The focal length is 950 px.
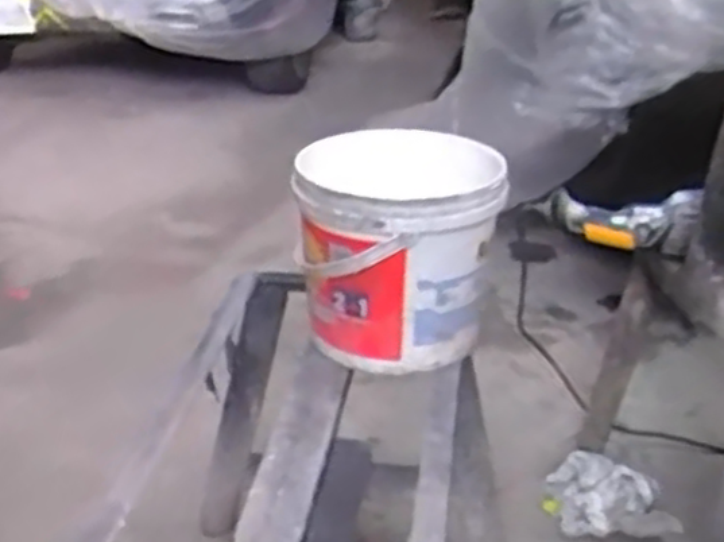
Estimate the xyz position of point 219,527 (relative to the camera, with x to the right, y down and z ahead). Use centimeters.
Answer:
(-18.7, 33.6, 121.5)

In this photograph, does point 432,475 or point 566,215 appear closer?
point 432,475

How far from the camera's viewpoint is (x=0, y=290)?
7.771ft

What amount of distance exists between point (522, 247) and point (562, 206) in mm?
1001

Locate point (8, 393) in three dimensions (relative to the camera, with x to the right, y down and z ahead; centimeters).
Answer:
(-63.2, 21.8, 164.7)

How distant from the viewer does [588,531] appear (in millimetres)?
1192

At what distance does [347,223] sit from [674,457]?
794 mm

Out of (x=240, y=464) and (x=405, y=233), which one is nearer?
(x=405, y=233)

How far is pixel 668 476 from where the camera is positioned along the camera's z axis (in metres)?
1.37

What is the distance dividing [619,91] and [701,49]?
0.13m

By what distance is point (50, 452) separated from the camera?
57.59 inches

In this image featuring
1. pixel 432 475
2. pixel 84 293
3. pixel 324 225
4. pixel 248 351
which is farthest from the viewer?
pixel 84 293

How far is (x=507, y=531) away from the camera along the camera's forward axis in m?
1.22

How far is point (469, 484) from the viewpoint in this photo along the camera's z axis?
3.737 feet

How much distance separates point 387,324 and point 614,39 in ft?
2.76

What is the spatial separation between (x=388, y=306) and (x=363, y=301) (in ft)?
0.08

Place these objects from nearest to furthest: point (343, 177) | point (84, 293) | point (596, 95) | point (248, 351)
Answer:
point (343, 177)
point (248, 351)
point (596, 95)
point (84, 293)

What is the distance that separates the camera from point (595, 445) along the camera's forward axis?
1.31 metres

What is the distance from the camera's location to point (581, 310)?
1845 mm

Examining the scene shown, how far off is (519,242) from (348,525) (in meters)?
1.17

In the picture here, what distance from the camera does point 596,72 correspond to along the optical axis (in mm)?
1550

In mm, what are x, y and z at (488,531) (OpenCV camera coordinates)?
(158, 326, 1182)

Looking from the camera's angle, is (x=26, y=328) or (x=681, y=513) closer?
(x=681, y=513)
